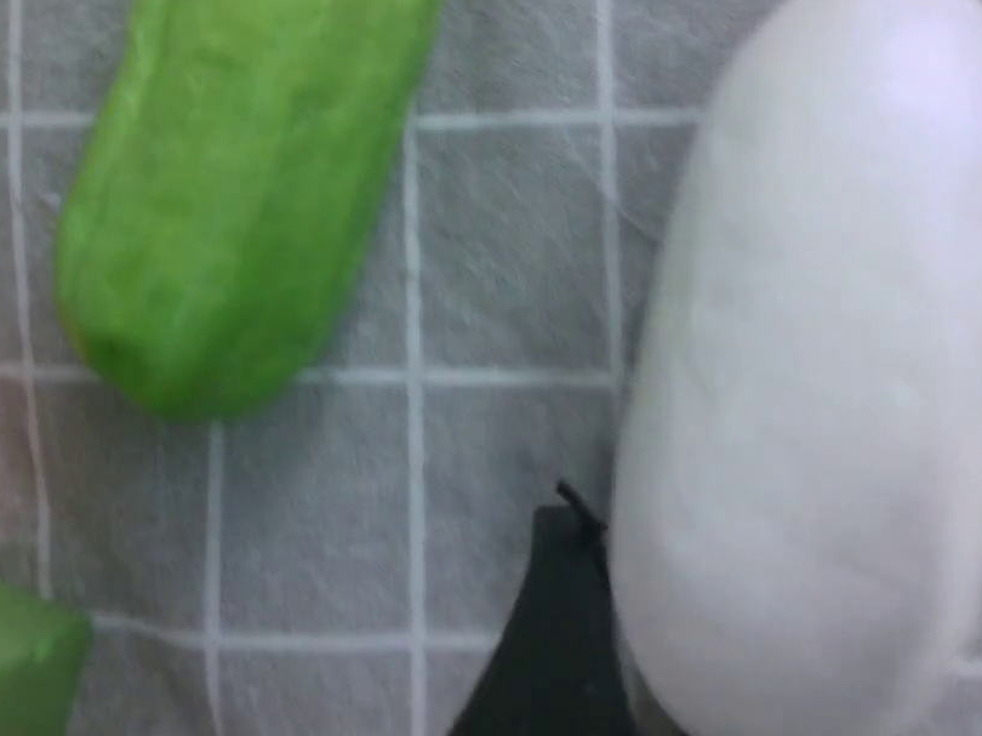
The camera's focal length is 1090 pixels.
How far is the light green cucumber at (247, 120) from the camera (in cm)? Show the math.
Physical span ≈ 4.9 cm
Edge pixels: (116, 76), (392, 169)
Apparent span = √((392 - 116)² + (169 - 76)²) = 291 px
Distance = focal length × physical span / apparent span = 1090 × 4.9 / 291 = 18.4 cm
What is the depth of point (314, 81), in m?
0.18
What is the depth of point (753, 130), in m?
0.16
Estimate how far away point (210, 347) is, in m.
0.19
